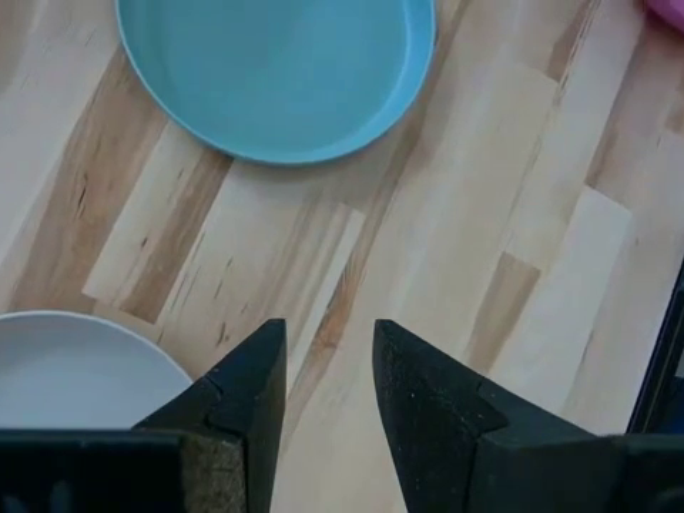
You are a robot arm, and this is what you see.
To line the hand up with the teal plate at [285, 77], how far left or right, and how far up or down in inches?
left 0.6, then up 2.5
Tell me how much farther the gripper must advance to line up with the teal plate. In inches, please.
8.2
